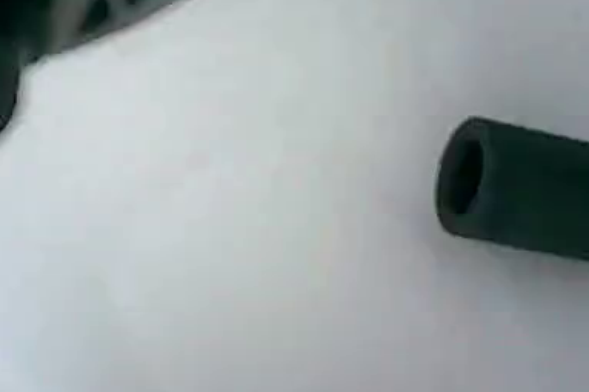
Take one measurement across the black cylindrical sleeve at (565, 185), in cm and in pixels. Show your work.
Actual span ≈ 1.9 cm
Edges: (551, 254), (575, 140)
Span in the image = √((575 - 551)² + (254 - 140)²) = 116 px
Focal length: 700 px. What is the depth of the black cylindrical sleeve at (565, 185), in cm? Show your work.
Distance from the camera = focal length × actual span / span in the image = 700 × 1.9 / 116 = 11.5 cm
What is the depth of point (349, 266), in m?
0.117
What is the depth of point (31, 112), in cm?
10.6
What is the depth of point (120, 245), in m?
0.106
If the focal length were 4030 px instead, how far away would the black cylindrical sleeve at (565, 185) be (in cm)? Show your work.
Distance from the camera = focal length × actual span / span in the image = 4030 × 1.9 / 116 = 66.0 cm
